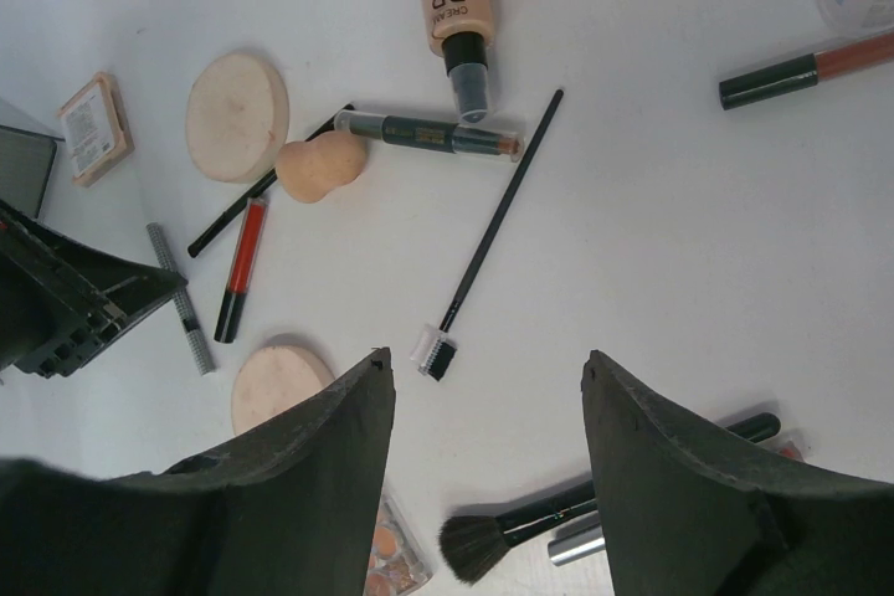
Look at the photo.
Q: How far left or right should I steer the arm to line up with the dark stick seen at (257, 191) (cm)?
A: Left by 16.2 cm.
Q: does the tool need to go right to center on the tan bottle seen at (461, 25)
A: No.
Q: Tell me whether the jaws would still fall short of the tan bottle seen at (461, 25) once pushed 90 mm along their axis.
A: Yes.
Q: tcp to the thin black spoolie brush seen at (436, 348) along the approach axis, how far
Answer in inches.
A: 3.7 in.
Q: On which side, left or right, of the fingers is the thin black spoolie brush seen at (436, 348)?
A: Left.
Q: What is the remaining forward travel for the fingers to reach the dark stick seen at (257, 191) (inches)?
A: 8.3 in.
